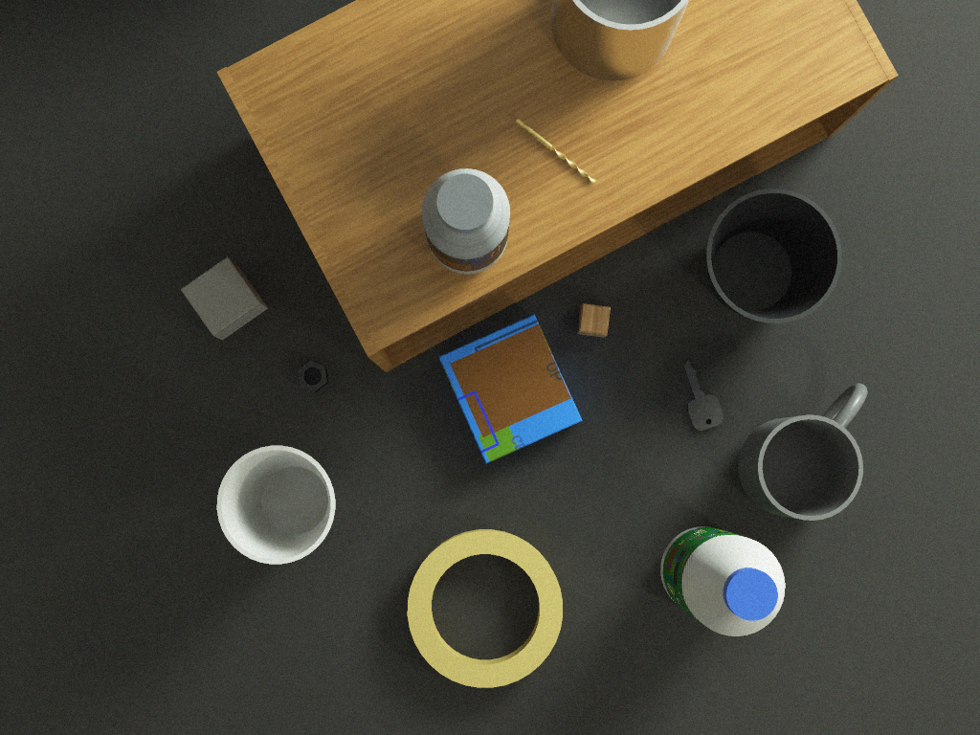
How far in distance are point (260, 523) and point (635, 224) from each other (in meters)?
0.34

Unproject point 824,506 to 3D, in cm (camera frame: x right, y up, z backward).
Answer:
(22.9, -9.5, -103.2)

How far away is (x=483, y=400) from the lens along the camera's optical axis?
1.05 metres

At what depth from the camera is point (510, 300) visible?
1075 millimetres

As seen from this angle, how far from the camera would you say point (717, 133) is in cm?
91.9

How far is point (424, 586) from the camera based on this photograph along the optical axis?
104.6 cm

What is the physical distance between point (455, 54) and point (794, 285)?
12.13 inches

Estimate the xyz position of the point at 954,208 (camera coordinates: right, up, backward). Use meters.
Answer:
(0.334, 0.115, -1.087)

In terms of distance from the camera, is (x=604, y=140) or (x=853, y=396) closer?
(x=604, y=140)

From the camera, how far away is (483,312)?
1.07 m

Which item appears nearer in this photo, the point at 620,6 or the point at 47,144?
the point at 620,6

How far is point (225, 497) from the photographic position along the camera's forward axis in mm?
980

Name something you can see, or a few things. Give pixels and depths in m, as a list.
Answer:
- key [701, 404]: 1.074 m

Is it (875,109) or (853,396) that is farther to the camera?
(875,109)

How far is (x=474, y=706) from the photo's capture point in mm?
1065

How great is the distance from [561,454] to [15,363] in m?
0.40

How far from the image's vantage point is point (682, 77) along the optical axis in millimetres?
921

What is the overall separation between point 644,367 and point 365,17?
32.4 cm
